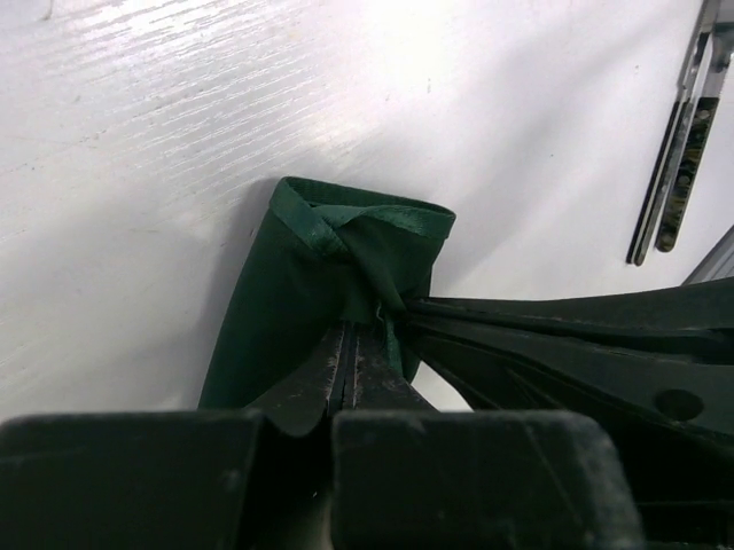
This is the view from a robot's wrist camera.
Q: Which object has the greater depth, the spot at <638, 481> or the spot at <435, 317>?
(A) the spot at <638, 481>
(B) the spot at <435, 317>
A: (B)
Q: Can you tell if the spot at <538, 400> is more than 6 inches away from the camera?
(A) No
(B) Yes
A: (A)
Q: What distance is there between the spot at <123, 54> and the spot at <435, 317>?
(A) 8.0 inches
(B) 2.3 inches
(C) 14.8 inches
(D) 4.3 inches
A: (D)
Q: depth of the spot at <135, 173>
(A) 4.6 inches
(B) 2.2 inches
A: (A)
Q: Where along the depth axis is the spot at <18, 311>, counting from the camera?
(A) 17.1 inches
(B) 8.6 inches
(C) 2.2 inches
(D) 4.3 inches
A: (D)
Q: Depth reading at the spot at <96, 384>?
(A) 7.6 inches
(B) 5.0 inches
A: (B)
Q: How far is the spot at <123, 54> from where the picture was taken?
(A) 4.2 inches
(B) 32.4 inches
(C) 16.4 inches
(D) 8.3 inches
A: (A)
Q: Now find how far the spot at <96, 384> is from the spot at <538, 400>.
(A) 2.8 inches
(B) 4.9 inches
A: (B)
